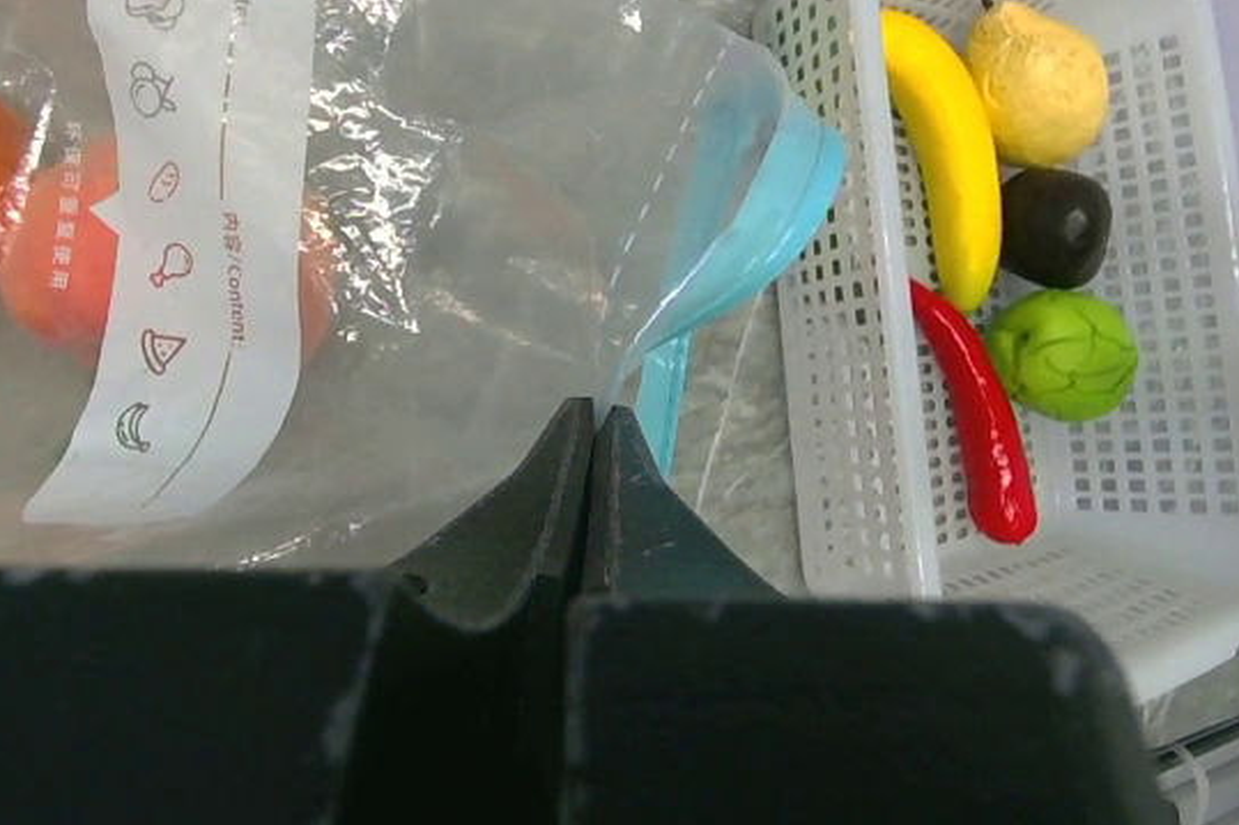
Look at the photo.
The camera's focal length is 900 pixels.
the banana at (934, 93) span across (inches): 1.4
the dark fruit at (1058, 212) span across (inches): 2.0
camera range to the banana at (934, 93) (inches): 17.1
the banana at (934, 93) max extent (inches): 5.4
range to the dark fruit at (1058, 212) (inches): 17.5
